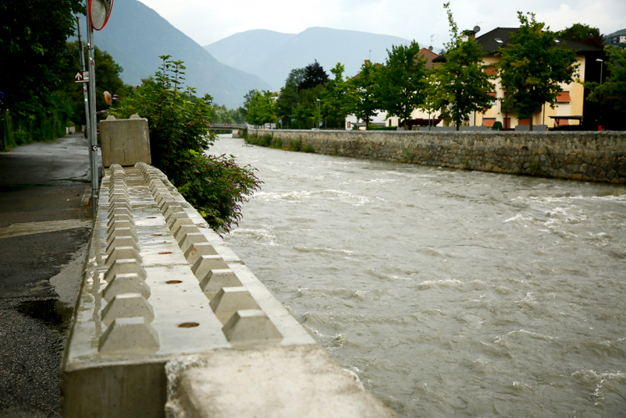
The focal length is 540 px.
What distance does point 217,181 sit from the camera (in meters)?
9.69

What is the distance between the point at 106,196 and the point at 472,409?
12.8 feet

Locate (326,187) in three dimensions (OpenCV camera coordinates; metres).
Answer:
(0.54, -0.83, 21.28)

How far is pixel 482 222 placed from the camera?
1369cm

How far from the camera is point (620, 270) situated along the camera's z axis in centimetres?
913

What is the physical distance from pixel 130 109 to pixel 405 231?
6471 millimetres

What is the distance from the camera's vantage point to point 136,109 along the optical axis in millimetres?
9711

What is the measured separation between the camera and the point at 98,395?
1.62 meters

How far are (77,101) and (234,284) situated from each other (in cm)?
8380

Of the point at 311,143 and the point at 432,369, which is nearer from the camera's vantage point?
the point at 432,369

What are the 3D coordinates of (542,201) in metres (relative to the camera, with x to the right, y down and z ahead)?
(7.19, -0.25, 17.00)

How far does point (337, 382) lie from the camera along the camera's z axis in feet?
5.01

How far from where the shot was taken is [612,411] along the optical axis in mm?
4801

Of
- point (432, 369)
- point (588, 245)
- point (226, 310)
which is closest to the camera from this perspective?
point (226, 310)

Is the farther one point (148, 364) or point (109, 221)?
point (109, 221)

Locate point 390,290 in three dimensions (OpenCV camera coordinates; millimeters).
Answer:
(1143, 1205, 8047)

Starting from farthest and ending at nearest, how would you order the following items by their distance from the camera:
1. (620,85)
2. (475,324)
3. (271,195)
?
(620,85)
(271,195)
(475,324)

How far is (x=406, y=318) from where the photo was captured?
22.7 ft

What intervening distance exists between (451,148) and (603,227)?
1840cm

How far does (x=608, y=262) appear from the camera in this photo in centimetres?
957

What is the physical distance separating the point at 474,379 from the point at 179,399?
4.44 meters

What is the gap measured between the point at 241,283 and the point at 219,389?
31.4 inches

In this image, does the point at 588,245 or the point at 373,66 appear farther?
the point at 373,66
